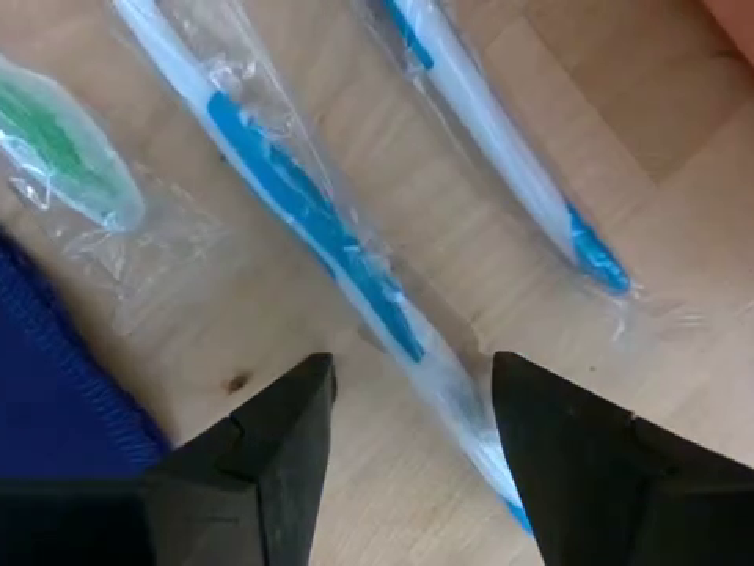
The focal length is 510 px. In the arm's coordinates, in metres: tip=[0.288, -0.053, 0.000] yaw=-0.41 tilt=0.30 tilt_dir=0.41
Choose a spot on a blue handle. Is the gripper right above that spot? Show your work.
Blue handle: at (325, 236)
Going straight down, the gripper lands at: (409, 371)
Error right in the image ≈ -0.019 m
Error up in the image ≈ 0.030 m
Image right, in the arm's axes = (cos(yaw), sin(yaw)) = (cos(-0.41), sin(-0.41)) = (0.917, -0.399)
Image up, in the arm's axes = (-sin(yaw), cos(yaw)) = (0.399, 0.917)
Move = error right × image right + error up × image up = -0.019 × (0.917, -0.399) + 0.030 × (0.399, 0.917) = (-0.005, 0.035) m
New position = tip + move = (0.288, -0.053) + (-0.005, 0.035) = (0.283, -0.018) m
Length of the move = √((-0.005)² + 0.035²) = 0.035 m
Lined up (within 0.02 m)? 0.035 ≥ 0.02, so no
